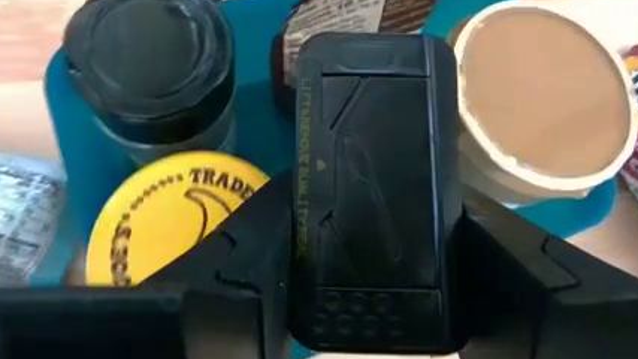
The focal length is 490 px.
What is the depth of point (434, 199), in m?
0.08
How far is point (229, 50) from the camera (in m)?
0.13
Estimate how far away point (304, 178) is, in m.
0.09
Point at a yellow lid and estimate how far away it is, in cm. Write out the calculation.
Pixel: (160, 238)
Endpoints: (86, 272), (230, 156)
Apparent size = √((230 - 86)² + (272 - 156)²) = 185 px
Physical size ≈ 4.2 cm
Distance from the camera = focal length · physical size / apparent size = 490 · 4.2 / 185 = 11.1 cm
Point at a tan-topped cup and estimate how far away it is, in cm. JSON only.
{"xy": [547, 121], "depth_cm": 13.3}
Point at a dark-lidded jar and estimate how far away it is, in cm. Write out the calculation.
Pixel: (151, 39)
Endpoints: (73, 80), (231, 44)
Apparent size = √((231 - 73)² + (80 - 44)²) = 162 px
Physical size ≈ 4.1 cm
Distance from the camera = focal length · physical size / apparent size = 490 · 4.1 / 162 = 12.4 cm
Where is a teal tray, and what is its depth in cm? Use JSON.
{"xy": [66, 121], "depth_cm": 15.3}
